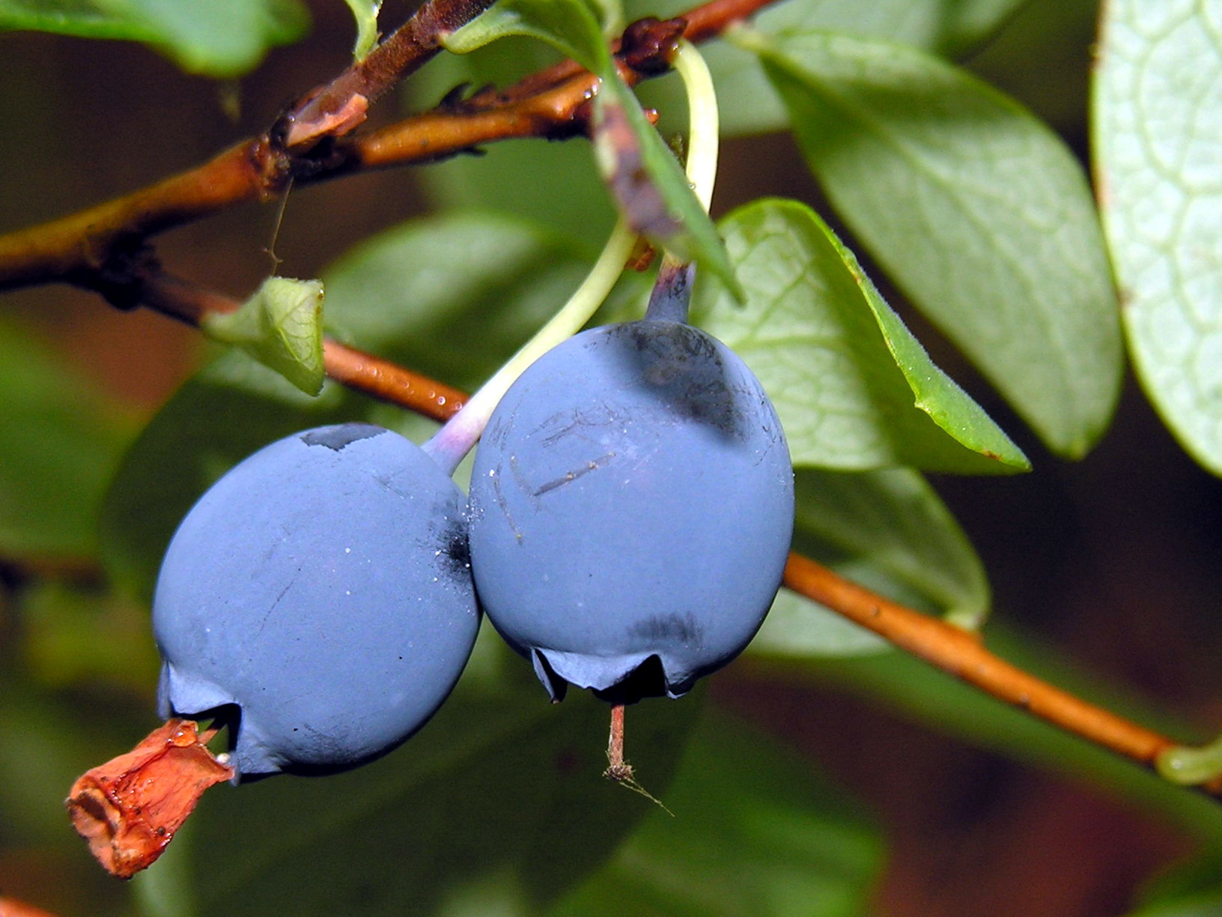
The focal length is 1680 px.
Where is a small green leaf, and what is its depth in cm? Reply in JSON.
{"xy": [367, 311], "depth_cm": 5.5}
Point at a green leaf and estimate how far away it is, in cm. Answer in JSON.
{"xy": [964, 220], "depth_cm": 5.4}
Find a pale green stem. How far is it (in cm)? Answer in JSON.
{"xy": [600, 272], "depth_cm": 4.2}
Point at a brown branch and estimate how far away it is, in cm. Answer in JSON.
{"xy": [802, 574], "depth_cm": 4.9}
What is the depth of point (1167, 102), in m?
0.049
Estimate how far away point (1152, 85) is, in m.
0.049
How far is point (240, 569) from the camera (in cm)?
3.8
